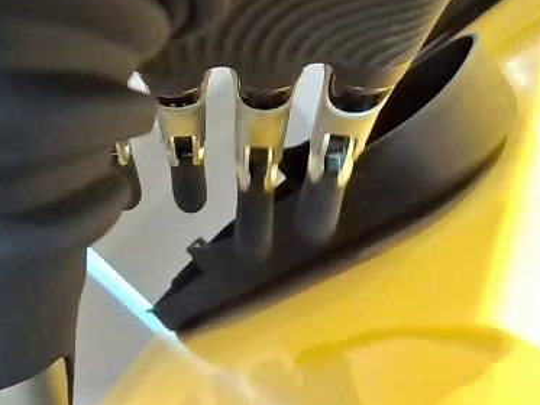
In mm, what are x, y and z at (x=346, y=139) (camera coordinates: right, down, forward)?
(22, -18, 143)

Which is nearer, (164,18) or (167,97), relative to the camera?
(164,18)

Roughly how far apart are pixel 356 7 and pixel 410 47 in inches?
0.80

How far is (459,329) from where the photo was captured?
16.5 cm

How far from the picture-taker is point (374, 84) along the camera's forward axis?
0.112 metres

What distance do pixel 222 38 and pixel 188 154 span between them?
0.087 m

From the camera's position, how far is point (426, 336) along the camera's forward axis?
17.0cm

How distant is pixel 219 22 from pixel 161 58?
1.4cm

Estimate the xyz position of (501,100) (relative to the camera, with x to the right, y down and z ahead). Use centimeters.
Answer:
(11.8, -5.1, 26.1)

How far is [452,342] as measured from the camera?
6.38 inches

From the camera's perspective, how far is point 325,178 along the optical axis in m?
0.143

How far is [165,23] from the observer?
63mm

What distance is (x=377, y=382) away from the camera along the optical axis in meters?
0.167

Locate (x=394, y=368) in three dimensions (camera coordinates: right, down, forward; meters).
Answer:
(0.046, 0.061, 0.167)

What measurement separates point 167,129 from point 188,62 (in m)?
0.071

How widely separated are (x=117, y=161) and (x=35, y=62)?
6.8 centimetres

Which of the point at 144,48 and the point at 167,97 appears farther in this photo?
the point at 167,97

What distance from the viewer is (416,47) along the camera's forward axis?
3.94 inches

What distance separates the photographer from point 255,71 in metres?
0.096
